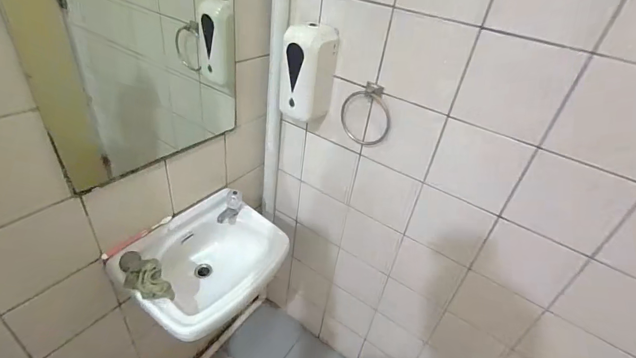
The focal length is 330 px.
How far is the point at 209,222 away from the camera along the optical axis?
1.022m

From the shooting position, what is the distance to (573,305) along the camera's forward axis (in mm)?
861

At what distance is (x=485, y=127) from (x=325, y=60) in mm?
426

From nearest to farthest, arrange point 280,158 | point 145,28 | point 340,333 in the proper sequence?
1. point 280,158
2. point 145,28
3. point 340,333

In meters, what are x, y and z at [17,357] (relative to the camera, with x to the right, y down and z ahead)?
(-0.672, 0.399, 0.760)

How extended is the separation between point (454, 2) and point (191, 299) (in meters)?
0.969

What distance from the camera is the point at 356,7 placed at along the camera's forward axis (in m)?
0.801

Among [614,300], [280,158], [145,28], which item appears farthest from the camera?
[145,28]

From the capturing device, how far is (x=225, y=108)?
1.272 m

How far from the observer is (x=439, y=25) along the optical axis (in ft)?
2.346

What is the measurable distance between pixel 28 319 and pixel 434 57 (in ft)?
3.535

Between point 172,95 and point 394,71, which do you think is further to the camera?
point 172,95

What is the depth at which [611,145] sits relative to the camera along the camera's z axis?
632 mm

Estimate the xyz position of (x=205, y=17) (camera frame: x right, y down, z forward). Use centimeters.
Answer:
(-32.5, -46.5, 94.2)

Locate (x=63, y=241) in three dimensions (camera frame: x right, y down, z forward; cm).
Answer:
(-56.5, 13.8, 74.6)

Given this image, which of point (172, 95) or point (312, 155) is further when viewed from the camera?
point (172, 95)

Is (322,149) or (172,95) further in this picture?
(172,95)

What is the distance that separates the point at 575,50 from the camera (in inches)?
23.44

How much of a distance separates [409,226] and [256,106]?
1.940 ft

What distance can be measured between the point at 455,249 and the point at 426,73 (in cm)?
49.0

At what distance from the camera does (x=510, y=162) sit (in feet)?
2.411

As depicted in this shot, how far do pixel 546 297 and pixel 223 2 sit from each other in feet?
3.876

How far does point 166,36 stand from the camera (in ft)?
4.222
